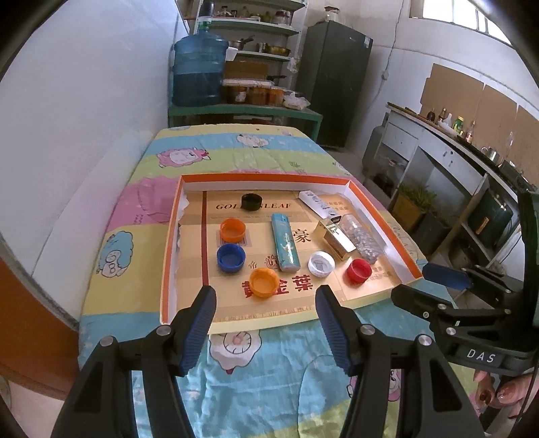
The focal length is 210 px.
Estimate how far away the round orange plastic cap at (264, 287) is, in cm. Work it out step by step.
Physical size ≈ 3.3 cm
Endpoints: (264, 267), (264, 299)
Size in the image = 299 - 267 = 32 px
Distance from the camera = focal length * physical size / size in the image = 210 * 3.3 / 32 = 21.7 cm
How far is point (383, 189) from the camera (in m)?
1.395
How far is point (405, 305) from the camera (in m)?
0.125
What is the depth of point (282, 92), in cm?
92.9
